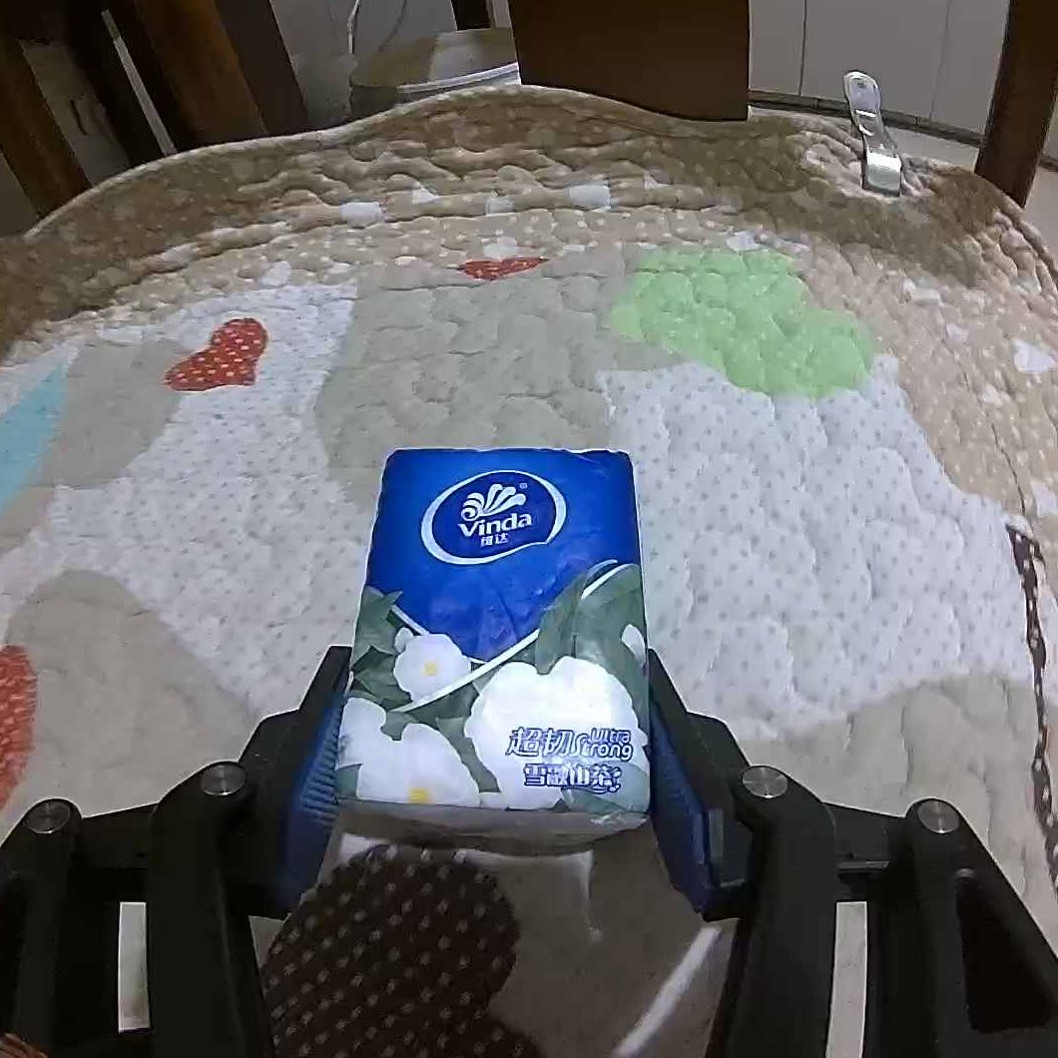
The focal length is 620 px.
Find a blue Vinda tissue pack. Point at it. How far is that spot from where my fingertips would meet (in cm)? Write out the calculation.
Where the fingertips would meet: at (491, 671), depth ≈ 12.9 cm
Blue Vinda tissue pack: at (496, 667), depth ≈ 9.6 cm
Forward = object depth − fingertip depth = 9.6 − 12.9 = -3.3 cm
Right of the fingertips ≈ 0.1 cm
Down from the fingertips ≈ -1.0 cm
Total distance = √(forward² + right² + down²) = √((-3.3)² + 0.1² + (-1.0)²) = 3.4 cm
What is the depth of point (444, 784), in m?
0.09
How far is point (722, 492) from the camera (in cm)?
14.4
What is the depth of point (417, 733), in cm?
9.1
